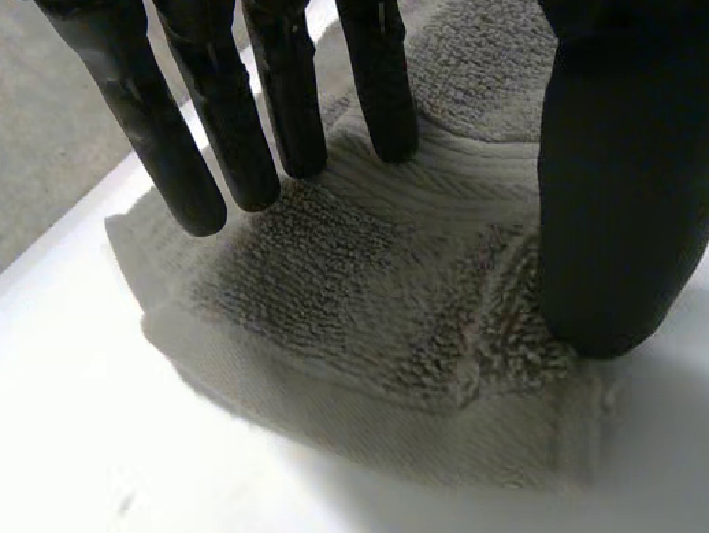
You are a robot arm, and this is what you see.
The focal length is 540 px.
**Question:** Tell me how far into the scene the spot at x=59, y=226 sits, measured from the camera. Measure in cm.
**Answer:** 64.6 centimetres

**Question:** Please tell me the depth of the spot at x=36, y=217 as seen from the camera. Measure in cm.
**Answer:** 65.5 centimetres

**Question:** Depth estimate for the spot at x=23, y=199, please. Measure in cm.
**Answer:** 64.6 centimetres

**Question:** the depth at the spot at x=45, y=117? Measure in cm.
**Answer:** 64.2 centimetres

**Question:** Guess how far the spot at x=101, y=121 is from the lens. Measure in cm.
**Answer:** 67.3 centimetres

